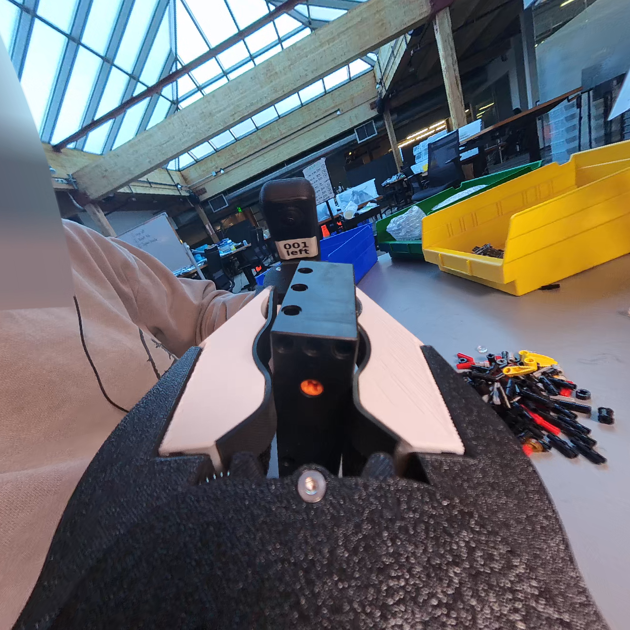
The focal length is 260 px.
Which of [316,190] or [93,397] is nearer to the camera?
[93,397]

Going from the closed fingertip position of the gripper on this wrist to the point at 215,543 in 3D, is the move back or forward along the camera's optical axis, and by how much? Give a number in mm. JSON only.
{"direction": "back", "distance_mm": 109}

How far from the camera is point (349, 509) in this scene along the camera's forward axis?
0.158 ft

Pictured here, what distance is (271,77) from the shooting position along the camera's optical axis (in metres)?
4.408

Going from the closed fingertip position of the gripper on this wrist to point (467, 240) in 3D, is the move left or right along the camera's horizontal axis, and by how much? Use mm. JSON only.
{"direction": "right", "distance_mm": 279}

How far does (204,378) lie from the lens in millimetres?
80

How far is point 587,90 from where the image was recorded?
3.689m

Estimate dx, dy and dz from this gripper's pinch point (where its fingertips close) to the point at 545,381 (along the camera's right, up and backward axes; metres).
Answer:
(0.172, -0.064, -0.044)

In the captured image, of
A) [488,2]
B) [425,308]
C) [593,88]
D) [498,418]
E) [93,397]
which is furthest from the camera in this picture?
[488,2]

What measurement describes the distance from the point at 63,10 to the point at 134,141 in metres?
1.526

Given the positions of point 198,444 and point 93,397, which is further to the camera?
point 93,397

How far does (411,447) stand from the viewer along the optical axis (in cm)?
6.2

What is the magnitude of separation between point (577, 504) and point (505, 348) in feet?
0.474

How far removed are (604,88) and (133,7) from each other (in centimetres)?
694.3

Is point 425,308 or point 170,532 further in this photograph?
point 425,308

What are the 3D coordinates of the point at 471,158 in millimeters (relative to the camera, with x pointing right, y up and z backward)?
(1965, 1973, -3328)

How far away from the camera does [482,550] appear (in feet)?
0.143

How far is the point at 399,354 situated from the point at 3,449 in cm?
24.1

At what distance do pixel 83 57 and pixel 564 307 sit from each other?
6.648 m

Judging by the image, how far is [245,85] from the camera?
4.445m

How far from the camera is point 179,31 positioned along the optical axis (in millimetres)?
4589

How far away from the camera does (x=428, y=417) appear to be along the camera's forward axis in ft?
0.227

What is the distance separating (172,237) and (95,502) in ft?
11.498

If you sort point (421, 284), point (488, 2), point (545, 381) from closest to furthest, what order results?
point (545, 381) < point (421, 284) < point (488, 2)

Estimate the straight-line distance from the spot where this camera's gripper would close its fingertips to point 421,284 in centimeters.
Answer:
37.6

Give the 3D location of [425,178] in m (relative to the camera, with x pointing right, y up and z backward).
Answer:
(1.623, 2.004, -3.885)

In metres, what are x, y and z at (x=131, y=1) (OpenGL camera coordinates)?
(-2.751, 4.702, -3.968)
